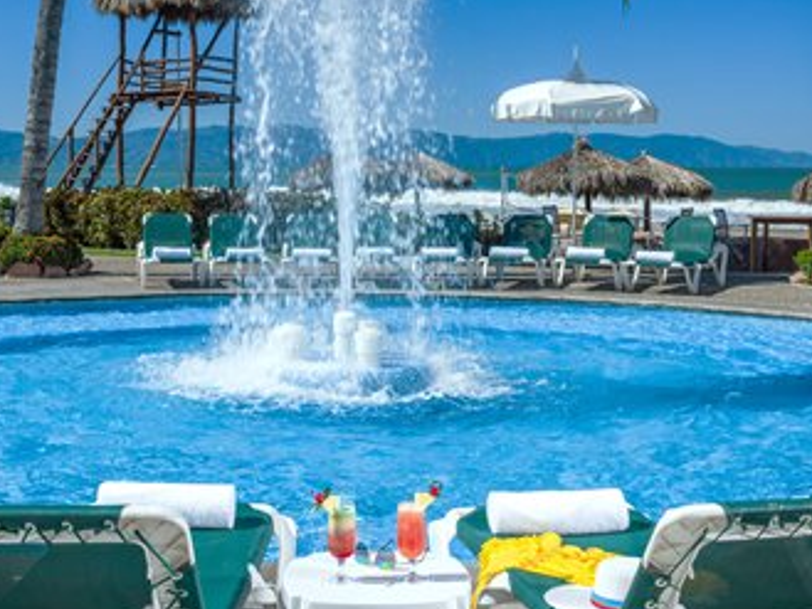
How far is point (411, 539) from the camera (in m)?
3.729
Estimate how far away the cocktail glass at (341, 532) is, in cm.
366.0
